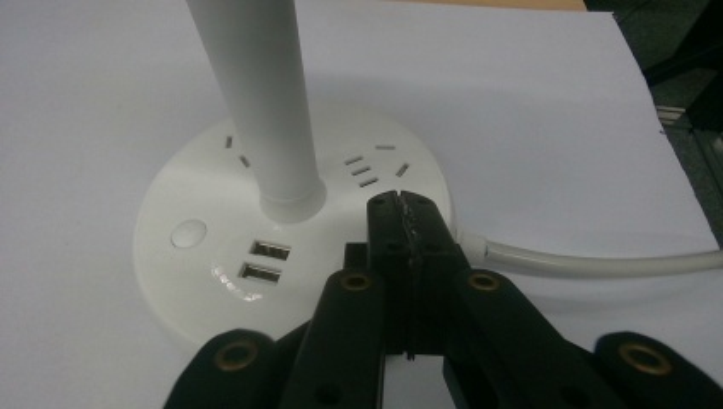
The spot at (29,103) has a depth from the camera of 8.7 in.
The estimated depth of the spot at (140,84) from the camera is 9.1 in.
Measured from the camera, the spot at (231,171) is 5.7 in away.
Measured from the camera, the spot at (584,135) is 7.8 in away.
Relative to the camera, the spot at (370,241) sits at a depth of 3.4 in.
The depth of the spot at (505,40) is 10.0 in.
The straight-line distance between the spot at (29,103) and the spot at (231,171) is 6.8 in.
